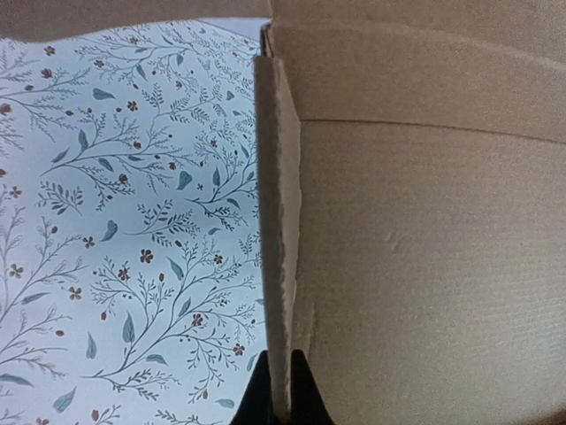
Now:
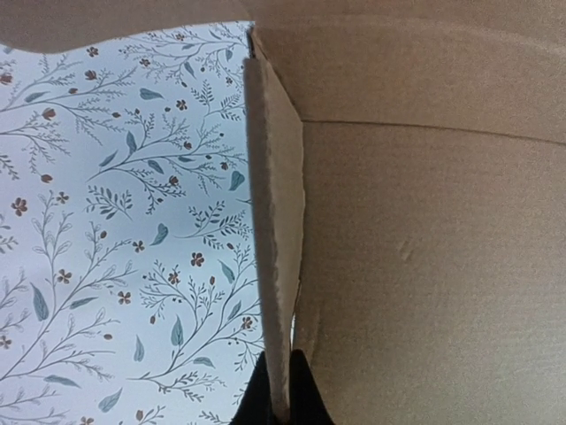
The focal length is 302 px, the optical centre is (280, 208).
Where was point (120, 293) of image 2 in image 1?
[71, 289]
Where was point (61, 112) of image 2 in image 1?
[17, 108]
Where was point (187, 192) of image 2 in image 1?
[136, 190]
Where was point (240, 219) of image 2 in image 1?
[187, 217]
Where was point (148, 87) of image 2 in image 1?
[100, 87]
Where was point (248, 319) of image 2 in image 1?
[199, 316]
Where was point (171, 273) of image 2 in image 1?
[120, 269]
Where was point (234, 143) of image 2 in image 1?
[182, 145]
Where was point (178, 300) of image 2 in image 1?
[128, 296]
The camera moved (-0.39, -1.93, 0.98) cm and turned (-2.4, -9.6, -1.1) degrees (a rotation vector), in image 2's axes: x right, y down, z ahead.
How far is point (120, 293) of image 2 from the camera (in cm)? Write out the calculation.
In image 1: (71, 289)
Lens distortion: too large to triangulate
Estimated depth ≈ 25.6 cm
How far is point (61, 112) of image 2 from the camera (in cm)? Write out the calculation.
In image 1: (17, 108)
Lens distortion: too large to triangulate
Estimated depth ≈ 25.5 cm
